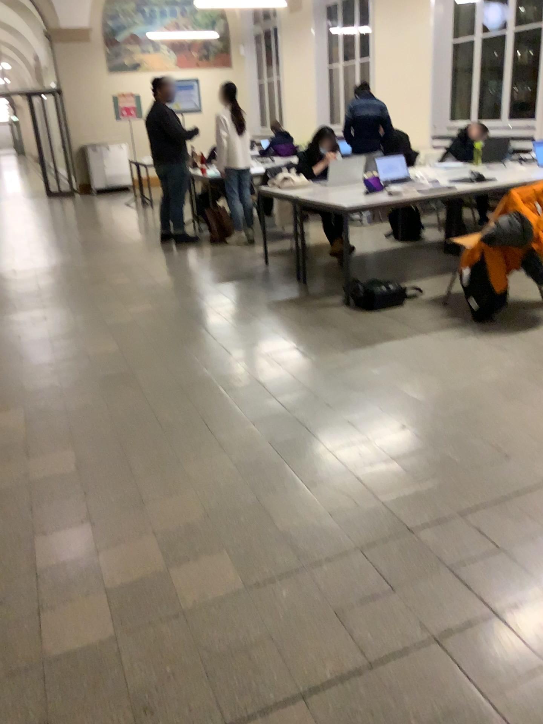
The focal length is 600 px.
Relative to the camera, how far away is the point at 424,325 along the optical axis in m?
3.96

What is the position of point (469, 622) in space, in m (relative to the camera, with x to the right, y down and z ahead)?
(0.56, 0.75, 1.69)

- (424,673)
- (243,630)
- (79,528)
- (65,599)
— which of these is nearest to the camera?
(424,673)

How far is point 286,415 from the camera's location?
290 cm

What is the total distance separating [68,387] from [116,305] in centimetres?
158

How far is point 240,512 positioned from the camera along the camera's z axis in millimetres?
2221

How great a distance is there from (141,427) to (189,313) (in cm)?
176

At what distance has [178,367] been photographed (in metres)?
3.58

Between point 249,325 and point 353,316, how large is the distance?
73 cm

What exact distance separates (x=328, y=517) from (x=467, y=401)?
1.11 meters

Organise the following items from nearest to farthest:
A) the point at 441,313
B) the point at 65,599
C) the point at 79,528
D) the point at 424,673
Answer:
the point at 424,673
the point at 65,599
the point at 79,528
the point at 441,313

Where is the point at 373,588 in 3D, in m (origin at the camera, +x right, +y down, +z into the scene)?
(0.31, 0.71, 1.83)

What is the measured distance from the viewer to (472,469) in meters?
2.37

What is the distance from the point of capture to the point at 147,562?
2006 mm

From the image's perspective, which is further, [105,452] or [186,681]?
[105,452]

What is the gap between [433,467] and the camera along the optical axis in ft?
7.90

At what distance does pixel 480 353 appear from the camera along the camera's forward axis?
345 centimetres

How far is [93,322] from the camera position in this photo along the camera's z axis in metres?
4.53

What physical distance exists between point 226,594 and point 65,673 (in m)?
0.49

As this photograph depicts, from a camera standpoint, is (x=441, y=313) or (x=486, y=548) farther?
(x=441, y=313)

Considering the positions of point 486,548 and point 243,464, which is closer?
point 486,548

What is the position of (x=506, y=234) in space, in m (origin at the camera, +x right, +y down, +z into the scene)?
(1.45, -0.73, 3.69)

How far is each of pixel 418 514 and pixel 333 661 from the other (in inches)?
27.4
